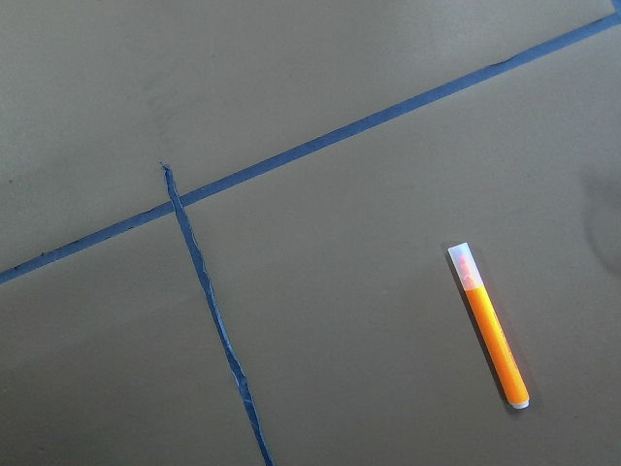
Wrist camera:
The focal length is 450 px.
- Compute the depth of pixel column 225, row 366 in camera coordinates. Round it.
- roughly 15 inches
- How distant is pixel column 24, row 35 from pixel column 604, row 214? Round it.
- roughly 21 inches
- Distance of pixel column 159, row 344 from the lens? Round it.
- roughly 16 inches
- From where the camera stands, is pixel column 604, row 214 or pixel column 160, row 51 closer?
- pixel column 604, row 214
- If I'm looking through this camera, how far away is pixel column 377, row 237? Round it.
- roughly 15 inches
